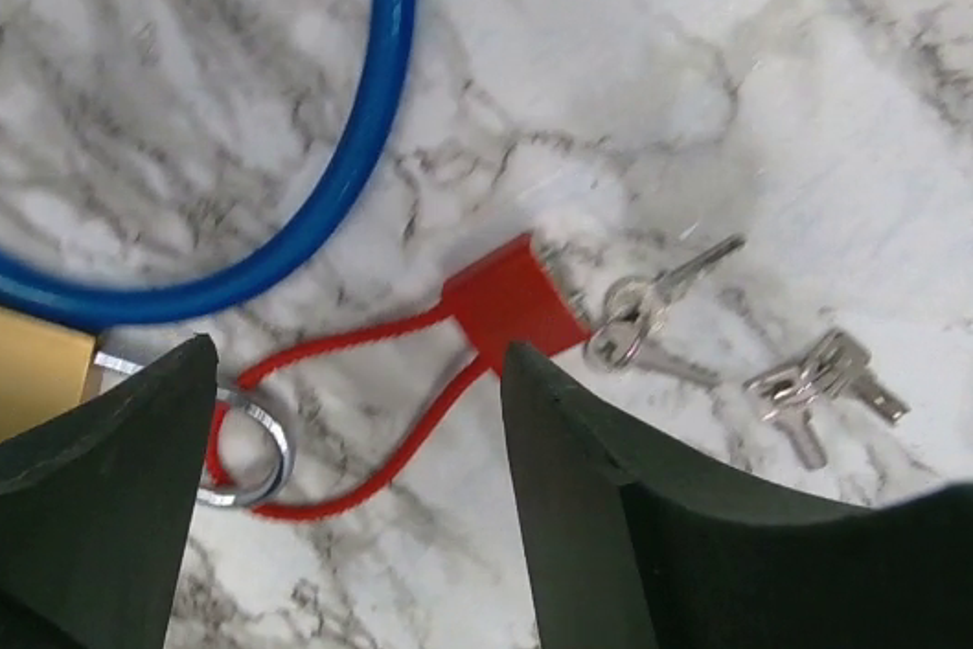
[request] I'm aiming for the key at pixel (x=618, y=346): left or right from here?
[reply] right
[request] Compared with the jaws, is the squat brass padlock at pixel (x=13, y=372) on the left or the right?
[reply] left
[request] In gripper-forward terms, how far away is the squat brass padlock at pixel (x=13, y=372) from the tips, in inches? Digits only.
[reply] 1.5
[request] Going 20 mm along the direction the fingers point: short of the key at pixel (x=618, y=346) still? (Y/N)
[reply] Y
